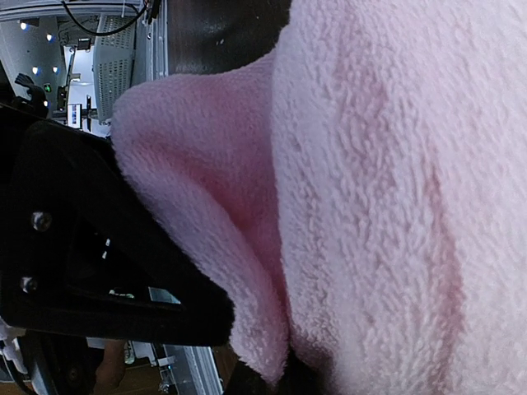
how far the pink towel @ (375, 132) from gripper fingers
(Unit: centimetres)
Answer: Approx. 8.0 cm
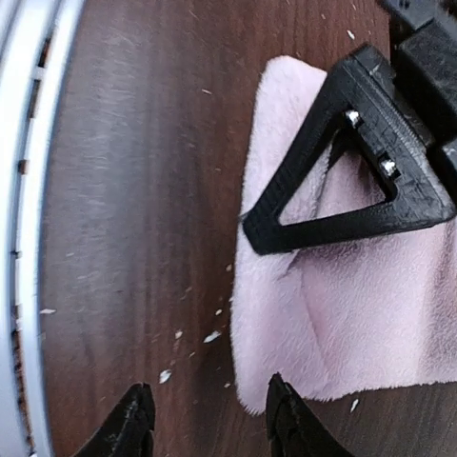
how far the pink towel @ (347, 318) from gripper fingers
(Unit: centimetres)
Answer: Approx. 9.2 cm
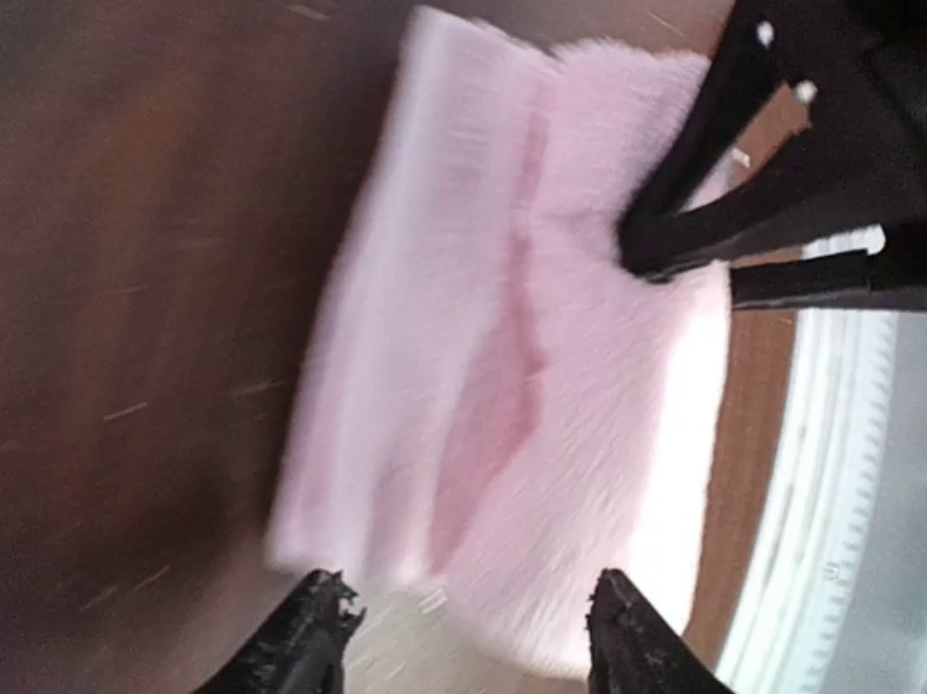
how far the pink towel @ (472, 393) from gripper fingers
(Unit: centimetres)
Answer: Approx. 5.6 cm
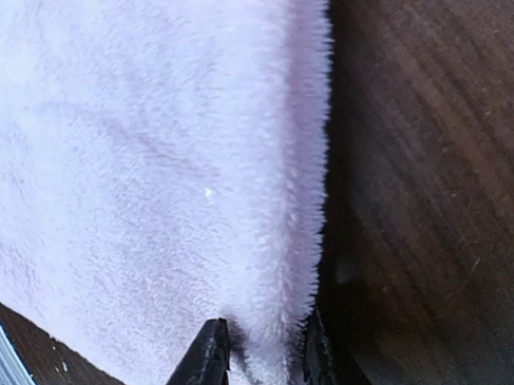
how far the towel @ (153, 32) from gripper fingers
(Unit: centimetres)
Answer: Approx. 9.4 cm
